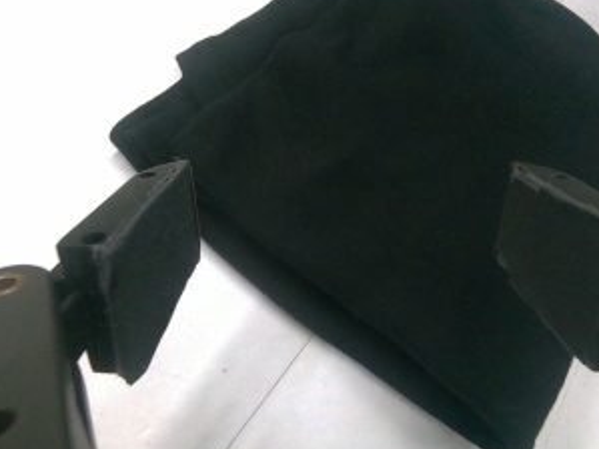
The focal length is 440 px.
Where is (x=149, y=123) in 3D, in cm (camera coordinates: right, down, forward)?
(-6.1, -4.1, 18.0)

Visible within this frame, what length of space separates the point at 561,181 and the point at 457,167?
0.270ft

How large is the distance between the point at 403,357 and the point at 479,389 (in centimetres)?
2.6

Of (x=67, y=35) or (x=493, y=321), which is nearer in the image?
(x=493, y=321)

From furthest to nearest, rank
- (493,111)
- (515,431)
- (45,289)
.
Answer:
(493,111) → (515,431) → (45,289)

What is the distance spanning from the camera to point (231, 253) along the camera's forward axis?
16.8cm

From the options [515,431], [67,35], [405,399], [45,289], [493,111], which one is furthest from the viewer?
[67,35]

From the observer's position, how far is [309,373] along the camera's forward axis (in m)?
0.155

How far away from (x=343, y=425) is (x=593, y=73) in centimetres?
18.4

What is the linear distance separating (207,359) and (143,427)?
2.9cm

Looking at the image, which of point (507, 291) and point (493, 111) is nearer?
point (507, 291)

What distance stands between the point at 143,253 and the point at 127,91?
0.142 m

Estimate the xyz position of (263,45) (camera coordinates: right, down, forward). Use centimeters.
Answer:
(-1.5, -7.6, 18.6)

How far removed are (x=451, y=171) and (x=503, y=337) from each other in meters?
0.067

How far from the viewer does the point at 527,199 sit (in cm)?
9.5

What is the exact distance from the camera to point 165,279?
9.5cm

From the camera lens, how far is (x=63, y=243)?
7.4 cm

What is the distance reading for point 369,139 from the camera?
0.171m

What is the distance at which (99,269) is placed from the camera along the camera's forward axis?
0.241 ft

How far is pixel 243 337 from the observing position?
0.520 ft

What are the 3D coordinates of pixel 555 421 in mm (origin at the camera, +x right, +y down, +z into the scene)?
(96, 74, 156)

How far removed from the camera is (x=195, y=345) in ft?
0.511
